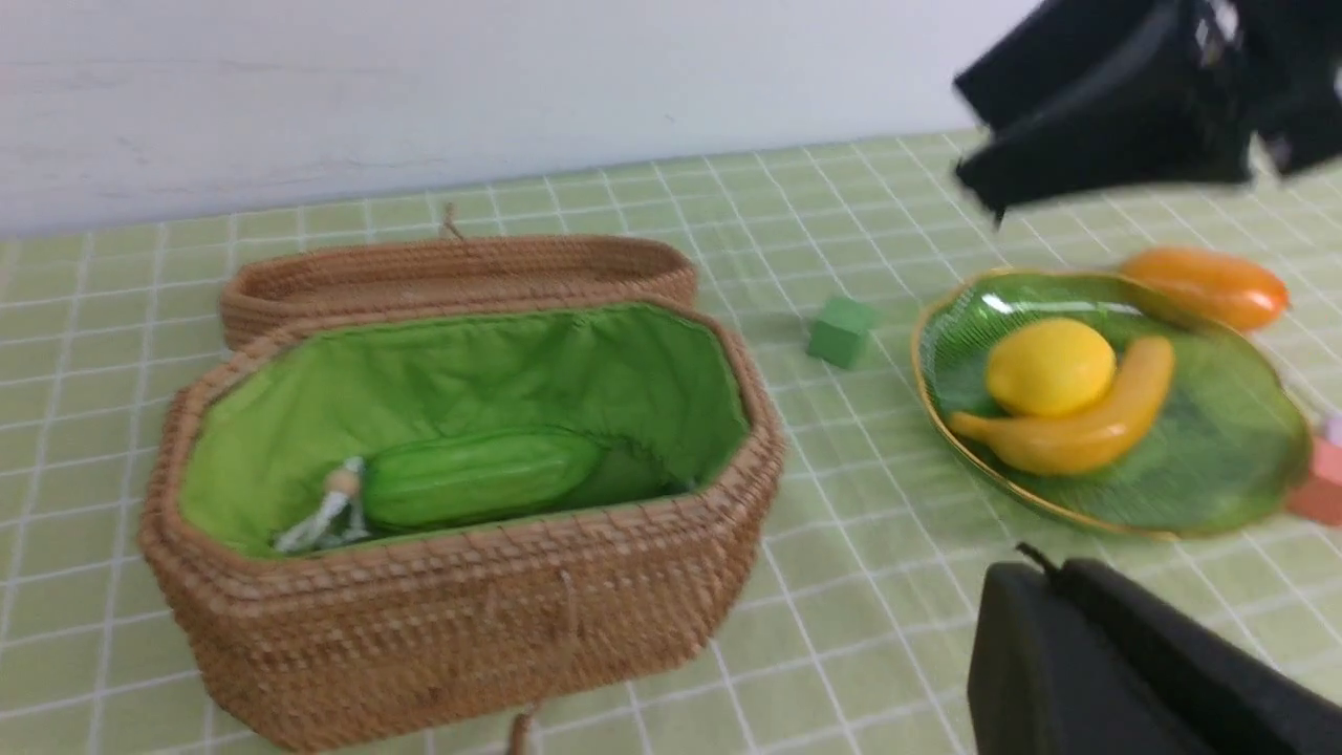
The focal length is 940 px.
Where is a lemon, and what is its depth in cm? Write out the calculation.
Location: (1051, 363)
Opposite edges: (987, 367), (1116, 367)
Size in pixels = 1116 − 987 = 129 px
True size ≈ 7.7 cm
Depth = focal length × true size / size in pixels = 940 × 7.7 / 129 = 56.1 cm
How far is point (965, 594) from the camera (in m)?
0.544
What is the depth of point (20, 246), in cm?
68.9
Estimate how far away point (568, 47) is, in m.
0.747
